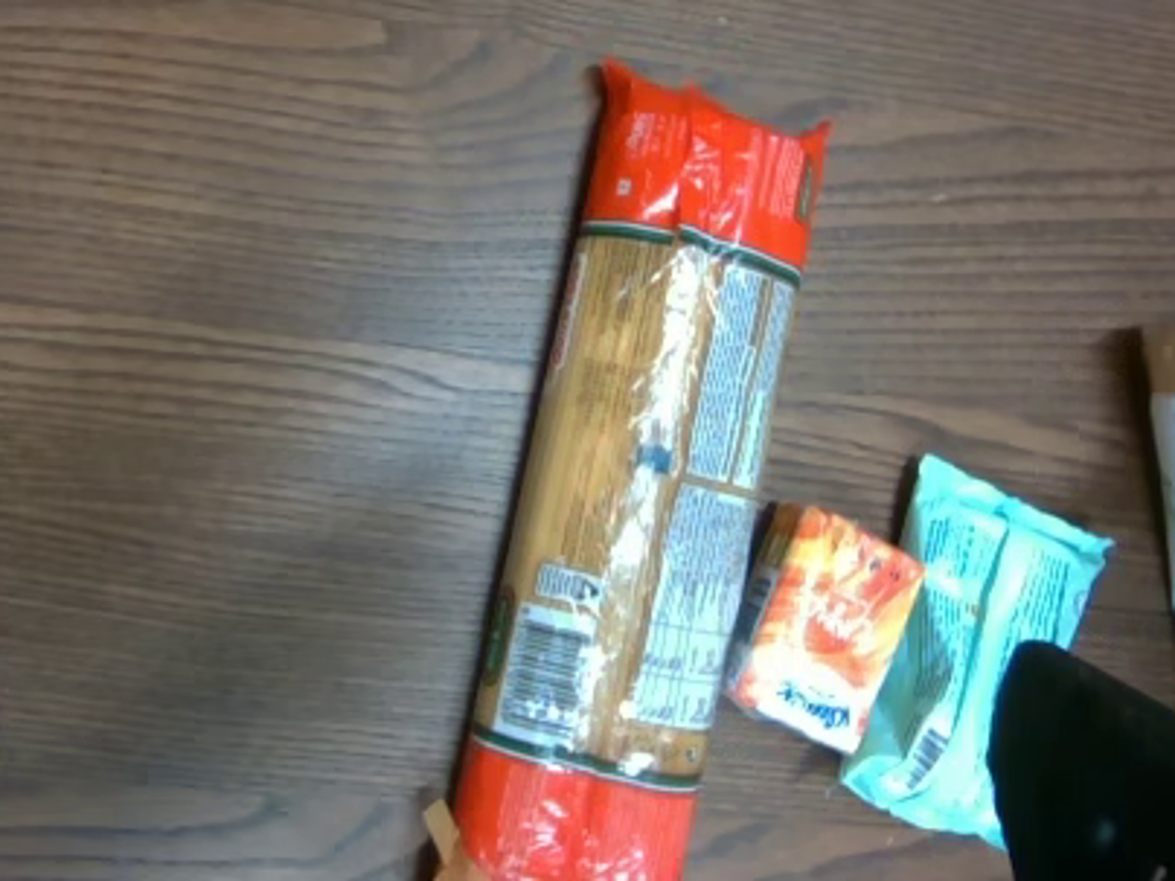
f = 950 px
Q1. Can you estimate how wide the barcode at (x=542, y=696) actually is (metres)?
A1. About 0.025 metres across.

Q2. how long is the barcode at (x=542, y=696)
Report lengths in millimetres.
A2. 37 millimetres or so.

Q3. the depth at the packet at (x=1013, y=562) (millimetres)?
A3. About 349 millimetres from the camera.

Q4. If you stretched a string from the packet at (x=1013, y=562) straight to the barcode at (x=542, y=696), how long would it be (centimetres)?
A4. Estimated: 18.4 centimetres.

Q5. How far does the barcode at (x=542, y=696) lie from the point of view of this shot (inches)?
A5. 12.4 inches or so.

